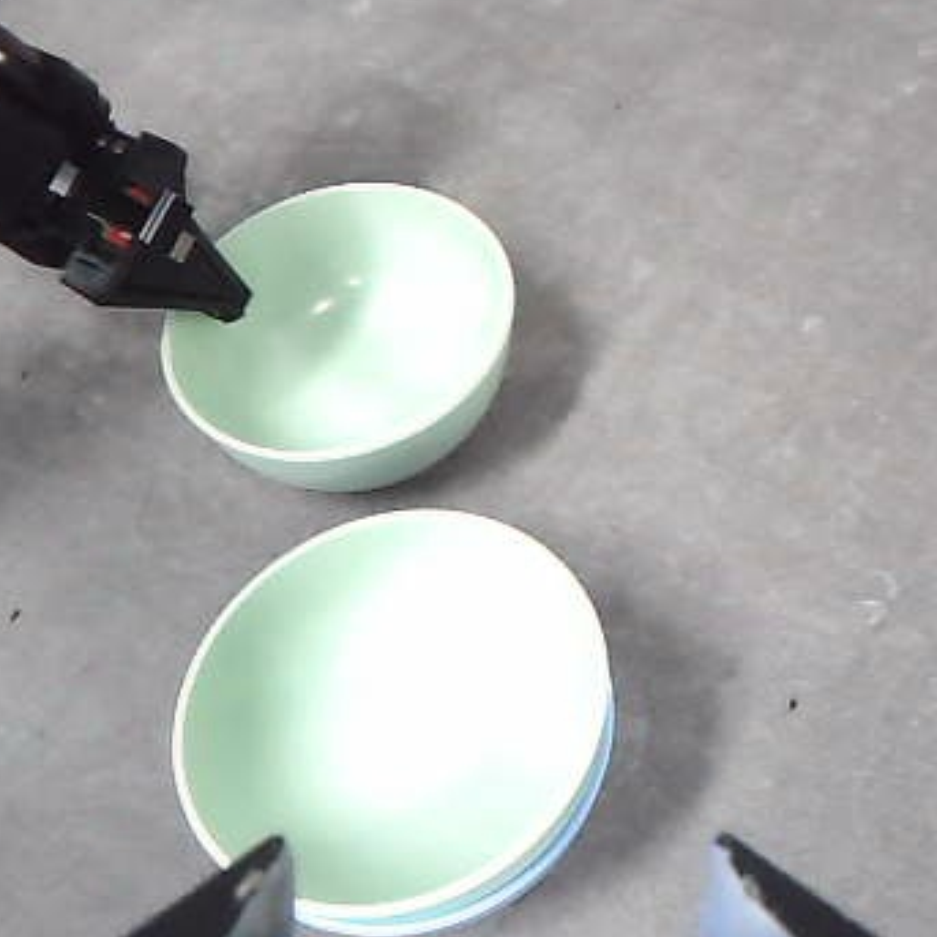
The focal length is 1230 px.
> Is the tool tip left of the pale green bowl at (361,361)? True or false?
false
> How far is the pale green bowl at (361,361) beyond where the jaws currently end, along the gripper axis?
Along the tool axis, the pale green bowl at (361,361) sits beyond the tool tip by 400 mm.
